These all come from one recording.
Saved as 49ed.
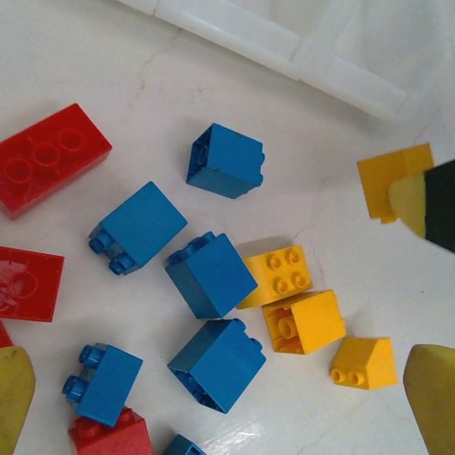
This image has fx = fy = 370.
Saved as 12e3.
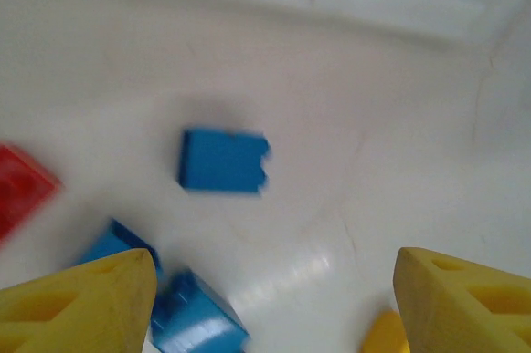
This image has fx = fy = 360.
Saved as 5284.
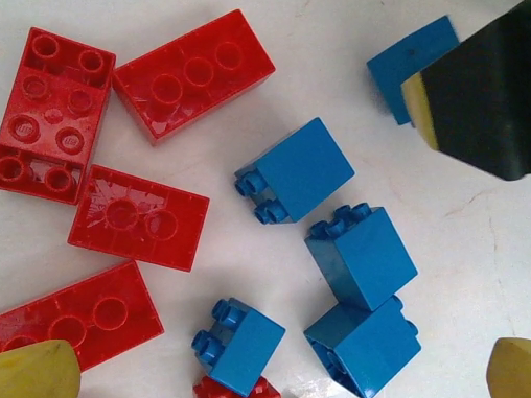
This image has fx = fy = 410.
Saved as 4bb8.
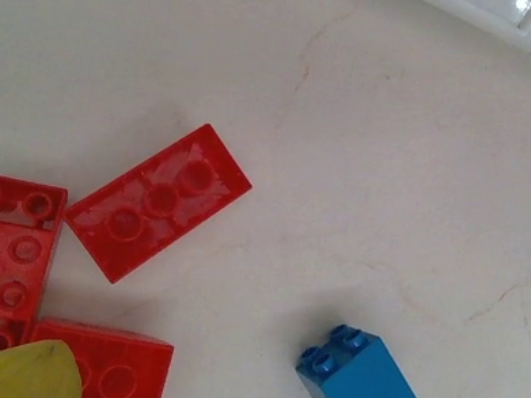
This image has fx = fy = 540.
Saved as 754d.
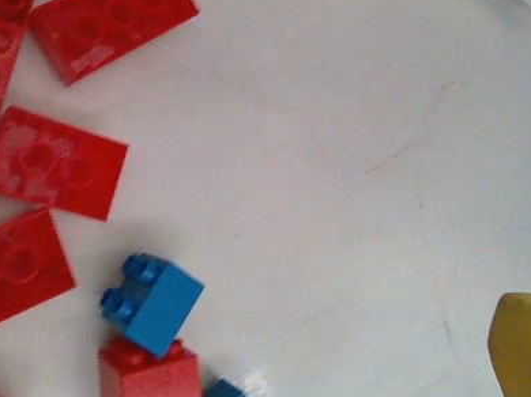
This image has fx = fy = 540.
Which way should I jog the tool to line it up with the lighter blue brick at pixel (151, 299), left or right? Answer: left
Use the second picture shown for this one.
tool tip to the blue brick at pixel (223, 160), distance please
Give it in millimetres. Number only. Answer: 90
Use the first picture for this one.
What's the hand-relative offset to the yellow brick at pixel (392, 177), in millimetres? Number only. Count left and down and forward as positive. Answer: [-104, -4, +141]
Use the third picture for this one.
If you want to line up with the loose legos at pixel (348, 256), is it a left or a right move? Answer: right
